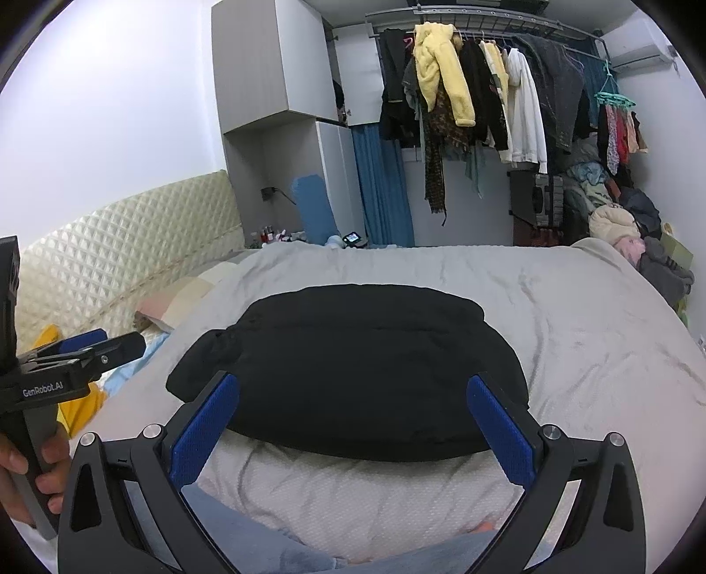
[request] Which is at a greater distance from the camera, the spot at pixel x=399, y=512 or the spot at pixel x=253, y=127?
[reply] The spot at pixel x=253, y=127 sits farther back.
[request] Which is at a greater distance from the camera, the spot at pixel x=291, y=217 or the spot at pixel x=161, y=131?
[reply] The spot at pixel x=291, y=217 sits farther back.
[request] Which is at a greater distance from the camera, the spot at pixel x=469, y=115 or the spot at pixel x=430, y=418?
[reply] The spot at pixel x=469, y=115 sits farther back.
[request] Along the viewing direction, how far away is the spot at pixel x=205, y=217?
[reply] Roughly 118.8 centimetres from the viewpoint.
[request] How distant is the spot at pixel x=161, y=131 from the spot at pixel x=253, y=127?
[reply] About 57.2 centimetres apart.
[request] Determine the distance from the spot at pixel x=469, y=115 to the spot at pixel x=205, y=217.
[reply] roughly 141.9 centimetres
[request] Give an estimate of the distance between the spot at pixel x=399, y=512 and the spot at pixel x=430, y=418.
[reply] My estimate is 14.1 centimetres.
